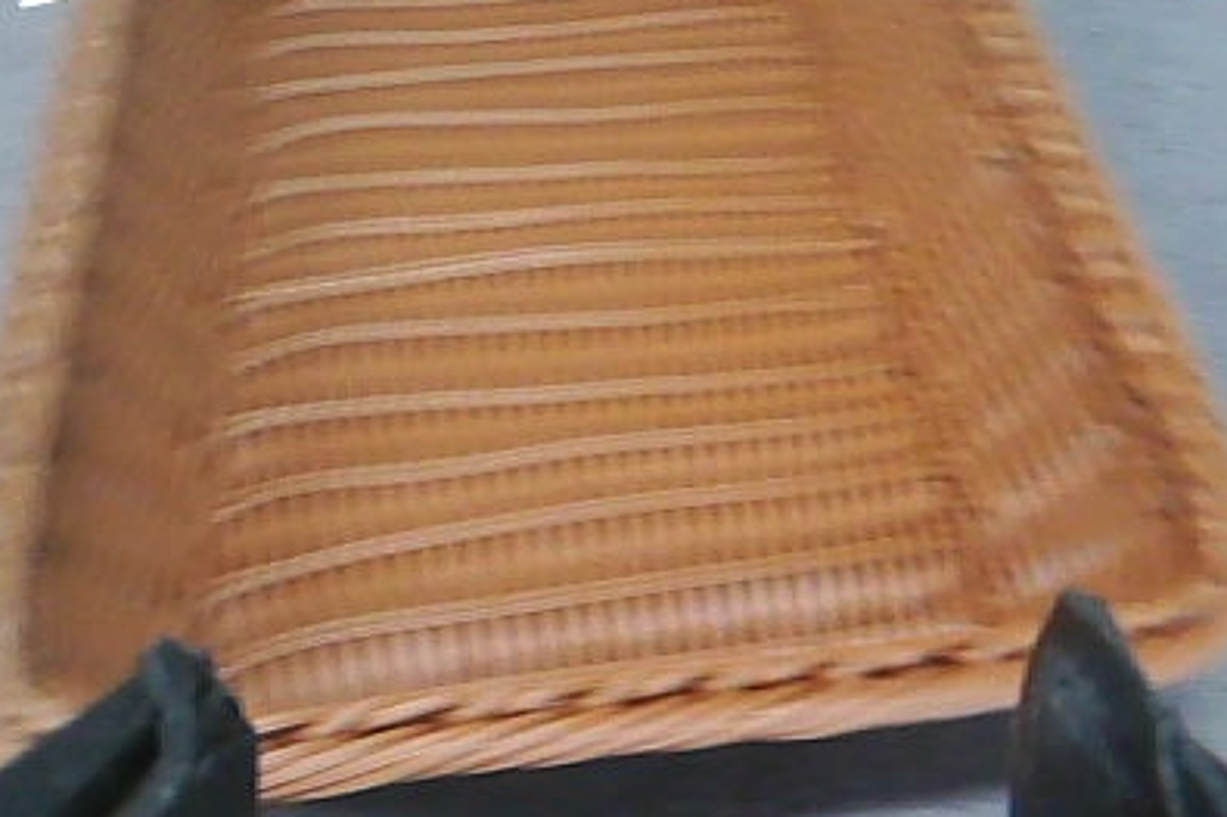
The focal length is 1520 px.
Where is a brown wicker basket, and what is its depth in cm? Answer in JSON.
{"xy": [588, 315], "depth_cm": 38.9}
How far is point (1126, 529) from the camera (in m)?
0.308
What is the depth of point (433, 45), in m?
0.472
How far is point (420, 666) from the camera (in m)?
0.322
